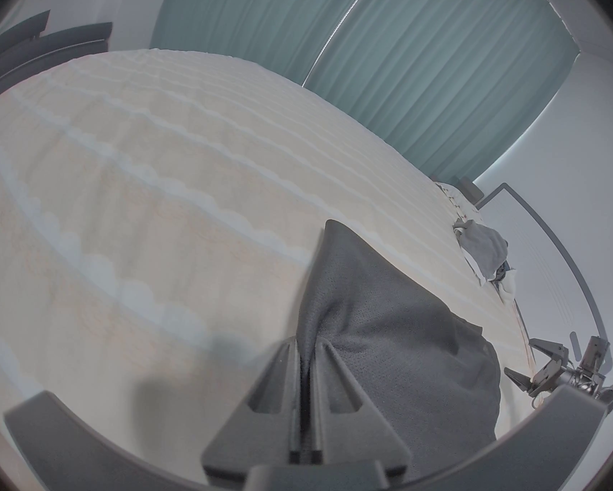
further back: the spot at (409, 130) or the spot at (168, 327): spot at (409, 130)
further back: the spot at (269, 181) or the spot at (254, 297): spot at (269, 181)
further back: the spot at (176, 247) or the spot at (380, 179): spot at (380, 179)
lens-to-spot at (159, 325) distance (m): 0.071
